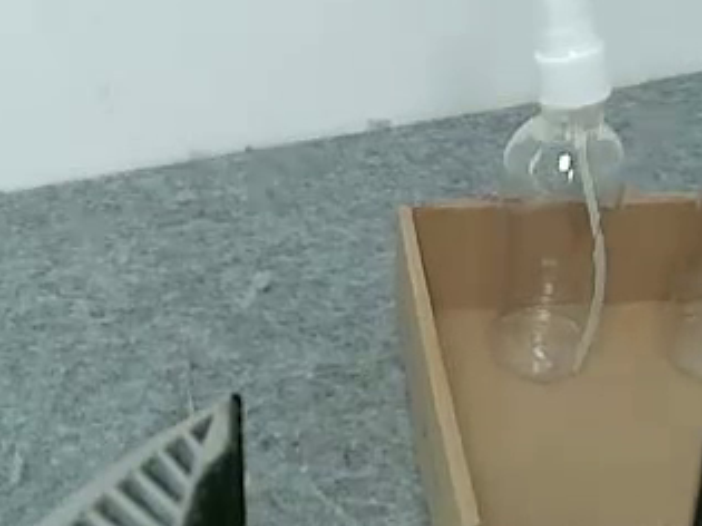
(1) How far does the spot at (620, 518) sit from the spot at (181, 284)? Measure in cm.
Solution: 20.3 centimetres.
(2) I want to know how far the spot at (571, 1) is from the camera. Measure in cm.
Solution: 30.8 centimetres.
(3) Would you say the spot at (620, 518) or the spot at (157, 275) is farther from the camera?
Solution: The spot at (157, 275).
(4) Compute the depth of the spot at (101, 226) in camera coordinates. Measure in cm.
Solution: 46.5 centimetres.
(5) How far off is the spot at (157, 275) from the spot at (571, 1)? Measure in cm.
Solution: 21.5 centimetres.
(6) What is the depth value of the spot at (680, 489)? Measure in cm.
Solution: 33.7 centimetres.
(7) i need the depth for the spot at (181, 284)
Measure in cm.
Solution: 42.9 centimetres.
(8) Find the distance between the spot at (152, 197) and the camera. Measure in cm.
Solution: 48.6 centimetres.
